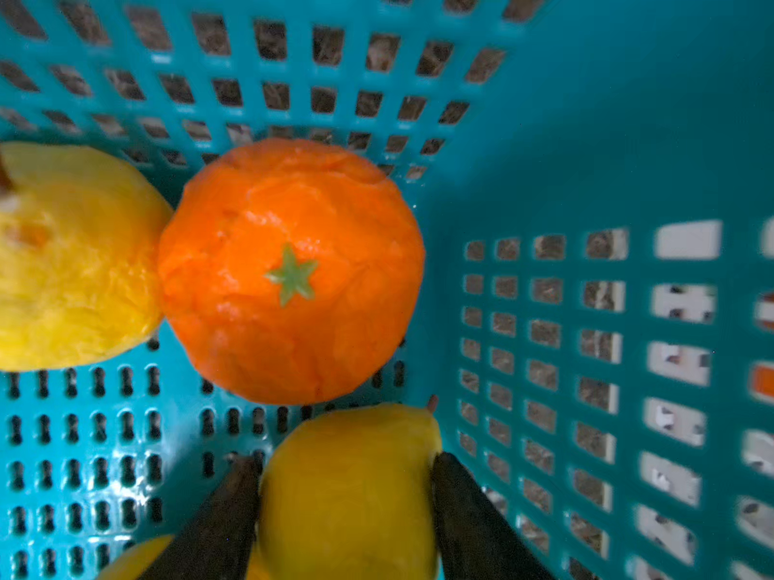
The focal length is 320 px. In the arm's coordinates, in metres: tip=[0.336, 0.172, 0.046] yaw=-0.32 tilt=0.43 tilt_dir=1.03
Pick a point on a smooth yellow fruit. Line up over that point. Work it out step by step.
Smooth yellow fruit: pixel (344, 510)
Going straight down, the gripper lands at: (342, 472)
Gap right in the picture ≈ -0.001 m
Gap up in the picture ≈ 0.004 m
Picture right, in the arm's axes = (cos(yaw), sin(yaw)) = (cos(-0.32), sin(-0.32)) = (0.949, -0.315)
Picture up, in the arm's axes = (-sin(yaw), cos(yaw)) = (0.315, 0.949)
Move = gap right × picture right + gap up × picture up = -0.001 × (0.949, -0.315) + 0.004 × (0.315, 0.949) = (0.000, 0.004) m
Target = tip + move = (0.336, 0.172) + (0.000, 0.004) = (0.336, 0.176) m
Length of the move = √(0.000² + 0.004²) = 0.004 m
Lined up before moving (within 0.02 m)? 0.004 < 0.02, so yes
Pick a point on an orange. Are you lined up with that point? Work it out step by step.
Orange: pixel (293, 244)
Going straight down, the gripper lands at: (342, 472)
Gap right in the picture ≈ -0.011 m
Gap up in the picture ≈ 0.059 m
Picture right, in the arm's axes = (cos(yaw), sin(yaw)) = (cos(-0.32), sin(-0.32)) = (0.949, -0.315)
Picture up, in the arm's axes = (-sin(yaw), cos(yaw)) = (0.315, 0.949)
Move = gap right × picture right + gap up × picture up = -0.011 × (0.949, -0.315) + 0.059 × (0.315, 0.949) = (0.008, 0.059) m
Target = tip + move = (0.336, 0.172) + (0.008, 0.059) = (0.344, 0.231) m
Length of the move = √(0.008² + 0.059²) = 0.060 m
Lined up (within 0.02 m)? 0.060 ≥ 0.02, so no
